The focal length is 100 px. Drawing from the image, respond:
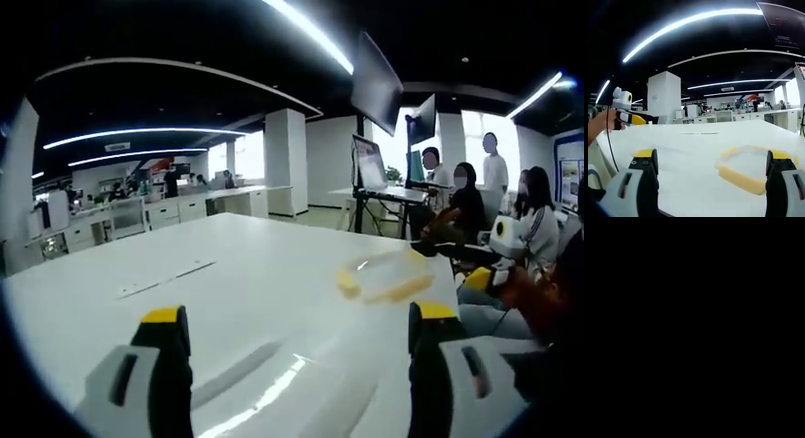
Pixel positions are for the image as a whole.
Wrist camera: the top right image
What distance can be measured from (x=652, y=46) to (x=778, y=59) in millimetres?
4284

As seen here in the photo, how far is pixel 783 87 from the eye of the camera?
4008 millimetres

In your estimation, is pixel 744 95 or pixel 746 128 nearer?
pixel 746 128

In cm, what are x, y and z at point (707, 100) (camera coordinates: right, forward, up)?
(60.9, 548.4, 45.6)

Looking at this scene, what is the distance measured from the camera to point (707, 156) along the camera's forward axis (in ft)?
0.96

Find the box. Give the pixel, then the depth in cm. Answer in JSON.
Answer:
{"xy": [749, 167], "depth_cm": 17.5}

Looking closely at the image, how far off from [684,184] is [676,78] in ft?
13.75

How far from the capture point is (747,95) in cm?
477.3

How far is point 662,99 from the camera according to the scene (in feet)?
11.07

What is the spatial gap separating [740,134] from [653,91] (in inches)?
149.16

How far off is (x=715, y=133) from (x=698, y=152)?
30.9cm

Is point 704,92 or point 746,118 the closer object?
point 746,118

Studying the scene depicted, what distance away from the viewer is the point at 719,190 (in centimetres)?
12.6

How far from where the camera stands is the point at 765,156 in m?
0.20

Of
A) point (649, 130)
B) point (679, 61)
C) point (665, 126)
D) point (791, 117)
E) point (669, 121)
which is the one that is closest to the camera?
point (649, 130)

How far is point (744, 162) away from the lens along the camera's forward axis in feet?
0.68

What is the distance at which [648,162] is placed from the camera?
77 millimetres

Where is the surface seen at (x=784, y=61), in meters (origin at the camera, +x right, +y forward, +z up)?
(3.340, 2.203, 1.934)
